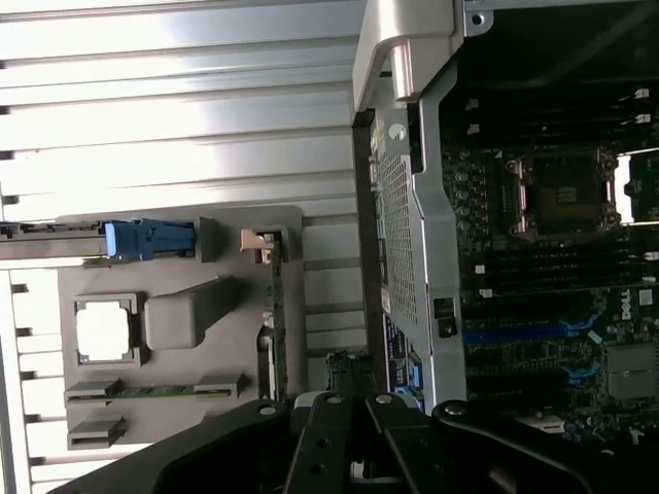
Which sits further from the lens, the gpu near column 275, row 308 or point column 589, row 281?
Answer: point column 589, row 281
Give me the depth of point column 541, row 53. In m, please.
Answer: 0.27 m
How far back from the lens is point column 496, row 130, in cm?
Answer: 34 cm
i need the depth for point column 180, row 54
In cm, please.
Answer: 36 cm
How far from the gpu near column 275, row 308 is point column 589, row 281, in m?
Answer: 0.27 m
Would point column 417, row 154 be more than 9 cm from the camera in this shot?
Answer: yes
